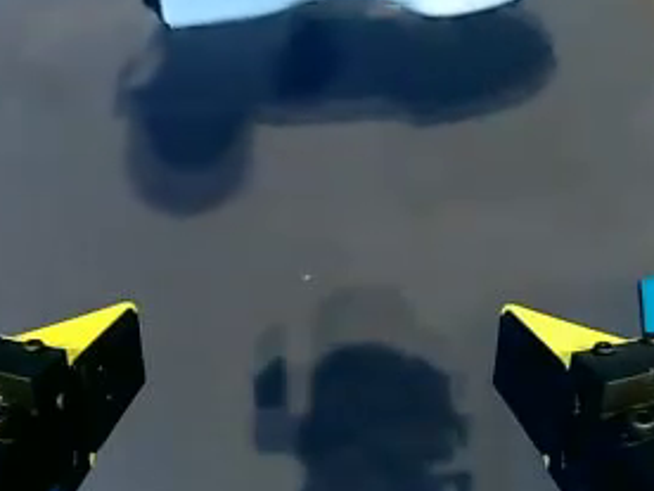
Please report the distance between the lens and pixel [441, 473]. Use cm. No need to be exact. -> 32 cm
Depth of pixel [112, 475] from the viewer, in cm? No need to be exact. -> 33 cm
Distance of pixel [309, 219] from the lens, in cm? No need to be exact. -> 35 cm
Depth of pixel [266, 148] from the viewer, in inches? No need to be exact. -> 14 in
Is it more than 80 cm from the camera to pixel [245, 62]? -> No
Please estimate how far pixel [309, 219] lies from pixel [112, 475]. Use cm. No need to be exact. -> 25 cm
